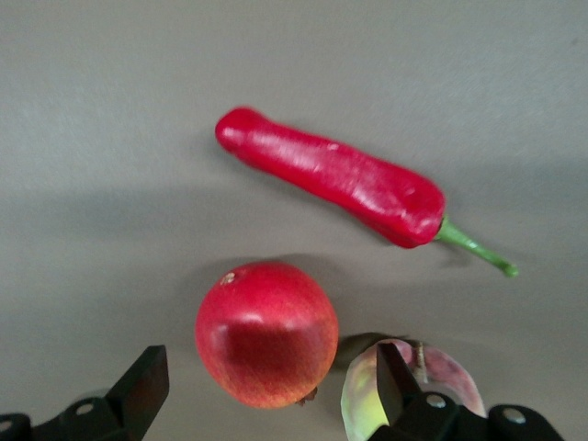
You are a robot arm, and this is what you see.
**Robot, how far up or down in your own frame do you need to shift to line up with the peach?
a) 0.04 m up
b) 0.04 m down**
b)

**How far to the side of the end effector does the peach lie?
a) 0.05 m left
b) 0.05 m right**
b)

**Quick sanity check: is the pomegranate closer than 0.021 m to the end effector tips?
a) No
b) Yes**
b)

